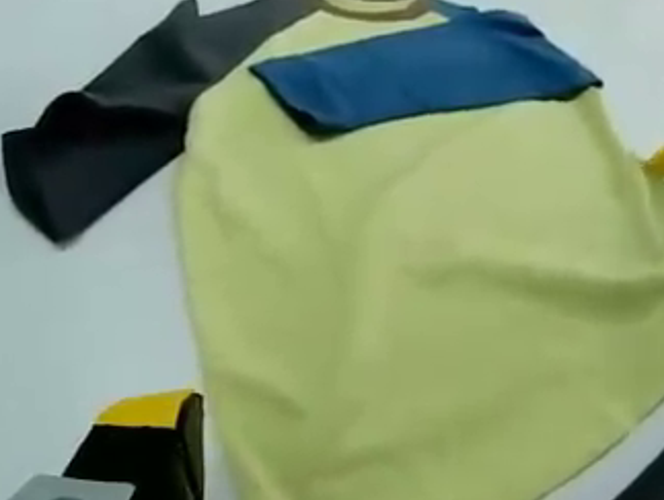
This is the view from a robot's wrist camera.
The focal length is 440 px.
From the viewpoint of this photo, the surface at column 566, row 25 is 17.3 inches away.
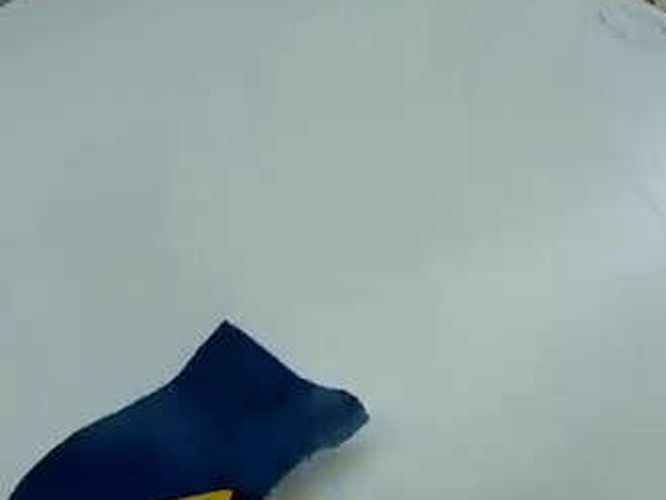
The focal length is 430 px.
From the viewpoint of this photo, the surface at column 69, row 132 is 10.7 inches away.
